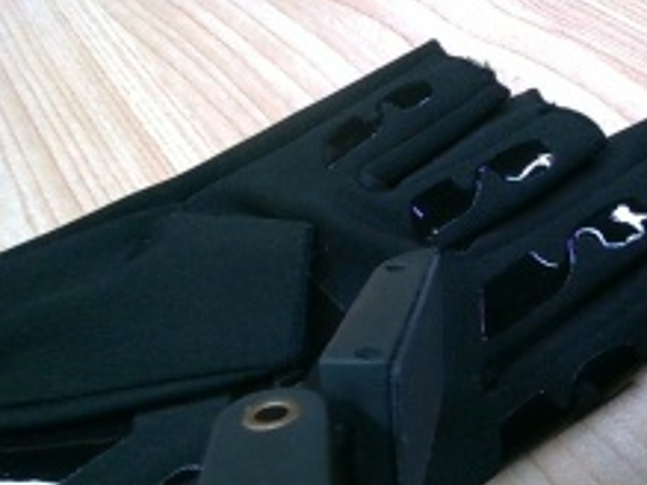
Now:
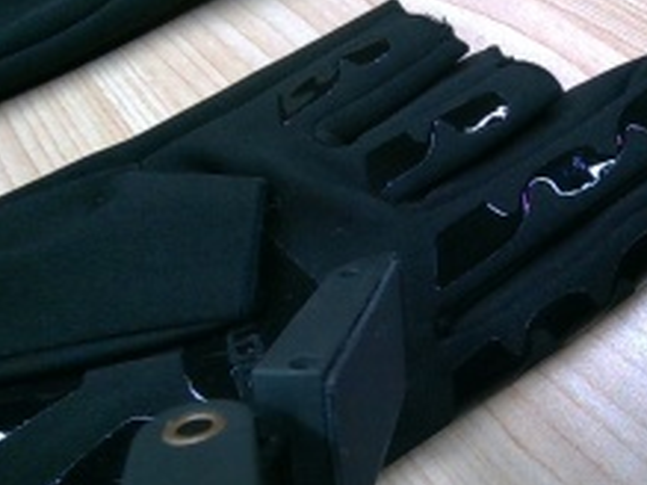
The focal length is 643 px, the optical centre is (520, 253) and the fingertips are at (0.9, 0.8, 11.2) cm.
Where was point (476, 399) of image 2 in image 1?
[523, 451]
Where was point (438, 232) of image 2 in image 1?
[485, 281]
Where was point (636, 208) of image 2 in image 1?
out of view
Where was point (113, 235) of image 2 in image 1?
[162, 278]
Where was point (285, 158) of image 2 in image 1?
[329, 202]
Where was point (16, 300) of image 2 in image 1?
[66, 343]
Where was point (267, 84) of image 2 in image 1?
[309, 125]
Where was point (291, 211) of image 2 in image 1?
[337, 257]
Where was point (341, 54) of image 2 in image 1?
[382, 96]
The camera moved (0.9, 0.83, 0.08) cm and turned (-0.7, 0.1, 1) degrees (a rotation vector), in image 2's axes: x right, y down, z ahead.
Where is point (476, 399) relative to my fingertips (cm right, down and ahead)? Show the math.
Same point in image 1: (523, 451)
Lens distortion: small
With the camera's turn undone = (523, 451) rotated by (0.7, -0.1, -1) degrees = (525, 442)
Shift in x = 525 - 476 = 49 px
Pixels from centre = 525 - 520 = 5 px
Depth = (focal length * move right - pixels from centre * move ahead) / shift = (643 * 0.9 - 5 * 0.08) / 49 = (578.7 - 0.4) / 49 = 578.3 / 49 = 11.8 cm
Right of the camera = (x - centre x) * depth / focal length = (476 - 520) * 11.8 / 643 = -0.8 cm
Down from the camera = (y - centre y) * depth / focal length = (399 - 253) * 11.8 / 643 = 2.7 cm
From the fingertips = (right, down, depth) - fingertips = (-0.8, 2.7, 11.8) - (0.9, 0.8, 11.2) = (-1.7, 1.9, 0.6) cm
Would closing now pinch that exact spot? no
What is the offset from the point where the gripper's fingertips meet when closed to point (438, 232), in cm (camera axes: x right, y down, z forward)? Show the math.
Same point in image 1: (485, 281)
Lens distortion: small
With the camera's turn undone = (485, 281) rotated by (0.7, -0.1, -1) degrees = (484, 274)
Shift in x = 484 - 438 = 46 px
Pixels from centre = 484 - 520 = -36 px
Depth = (focal length * move right - pixels from centre * move ahead) / shift = (643 * 0.9 - (-36) * 0.08) / 46 = (578.7 - (-2.88)) / 46 = 581.58 / 46 = 12.6 cm
Right of the camera = (x - centre x) * depth / focal length = (438 - 520) * 12.6 / 643 = -1.6 cm
Down from the camera = (y - centre y) * depth / focal length = (232 - 253) * 12.6 / 643 = -0.4 cm
From the fingertips = (right, down, depth) - fingertips = (-1.6, -0.4, 12.6) - (0.9, 0.8, 11.2) = (-2.5, -1.2, 1.4) cm
Would closing now pinch that exact spot? no
